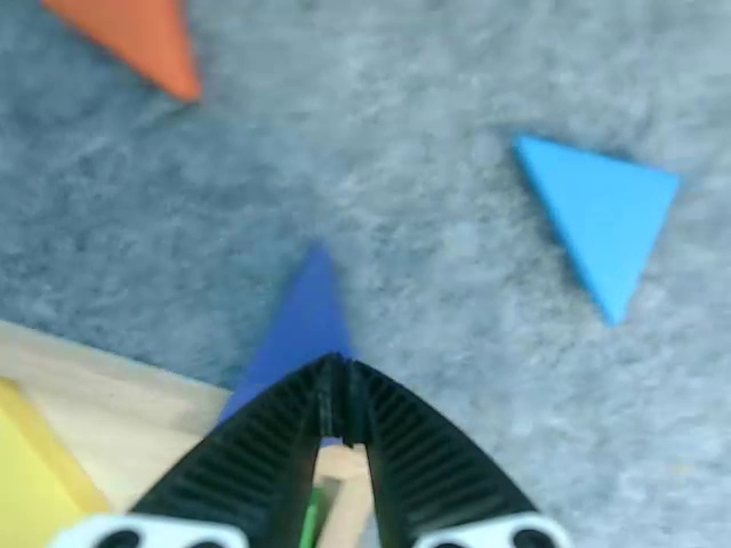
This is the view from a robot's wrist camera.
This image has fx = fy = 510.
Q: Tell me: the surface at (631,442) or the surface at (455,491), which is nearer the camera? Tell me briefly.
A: The surface at (455,491).
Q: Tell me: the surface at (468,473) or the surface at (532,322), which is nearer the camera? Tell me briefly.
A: The surface at (468,473).
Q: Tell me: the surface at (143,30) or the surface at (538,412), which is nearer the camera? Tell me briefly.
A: The surface at (143,30).
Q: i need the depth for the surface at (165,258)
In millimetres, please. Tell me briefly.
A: Approximately 129 mm.
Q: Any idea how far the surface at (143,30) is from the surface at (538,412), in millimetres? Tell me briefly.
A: roughly 127 mm
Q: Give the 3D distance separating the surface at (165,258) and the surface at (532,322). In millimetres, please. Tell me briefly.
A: Around 93 mm, point to point.
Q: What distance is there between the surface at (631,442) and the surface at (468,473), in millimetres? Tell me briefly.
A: 69 mm
